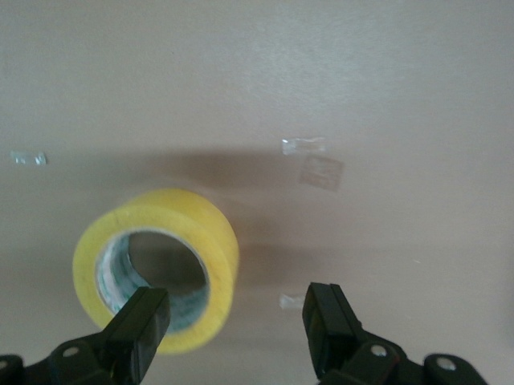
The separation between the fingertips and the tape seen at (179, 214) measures 6.7 centimeters.
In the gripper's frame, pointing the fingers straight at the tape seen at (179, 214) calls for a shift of 3.8 centimeters left and 4.3 centimeters up.
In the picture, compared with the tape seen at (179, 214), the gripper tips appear lower.
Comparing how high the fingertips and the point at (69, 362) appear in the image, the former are higher.
